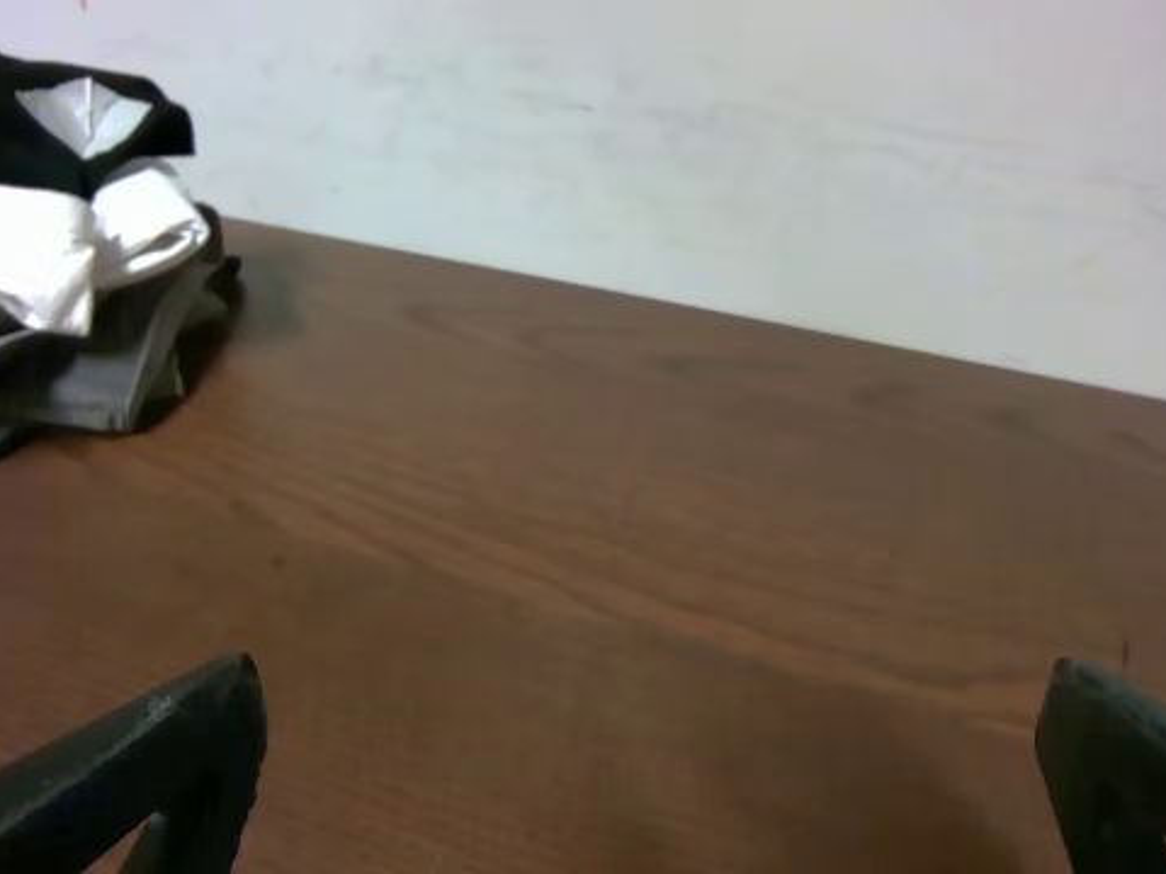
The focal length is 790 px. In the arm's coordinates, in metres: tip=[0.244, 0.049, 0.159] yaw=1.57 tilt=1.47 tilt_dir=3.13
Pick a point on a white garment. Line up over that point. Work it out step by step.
White garment: at (32, 246)
Spot straight below the gripper: below the image
Offset right in the image ≈ -0.299 m
Offset up in the image ≈ 0.308 m
Image right, in the arm's axes = (cos(yaw), sin(yaw)) = (cos(1.57), sin(1.57)) = (0.001, 1.000)
Image up, in the arm's axes = (-sin(yaw), cos(yaw)) = (-1.000, 0.001)
Move = offset right × image right + offset up × image up = -0.299 × (0.001, 1.000) + 0.308 × (-1.000, 0.001) = (-0.308, -0.299) m
Target = tip + move = (0.244, 0.049) + (-0.308, -0.299) = (-0.064, -0.250) m
Distance to move = √((-0.308)² + (-0.299)²) = 0.429 m
Lined up already (within 0.02 m)? 0.429 ≥ 0.02, so no
